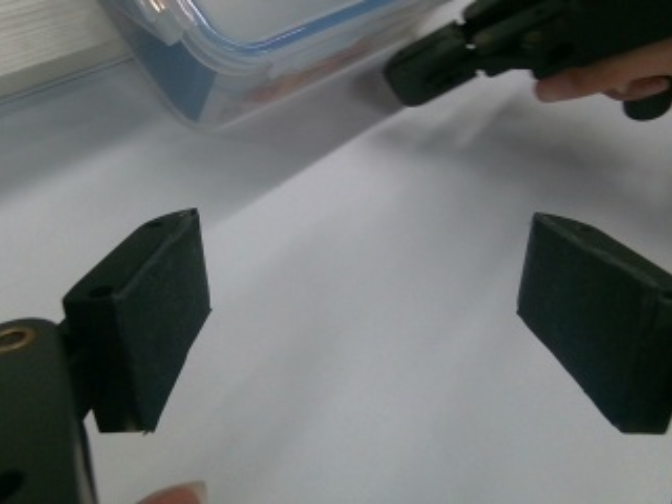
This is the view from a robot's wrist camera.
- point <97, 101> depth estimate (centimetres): 20.8
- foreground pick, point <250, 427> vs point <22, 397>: point <22, 397>
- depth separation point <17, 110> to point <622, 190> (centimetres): 8.4
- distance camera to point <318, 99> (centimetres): 24.7
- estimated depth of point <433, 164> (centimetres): 24.4
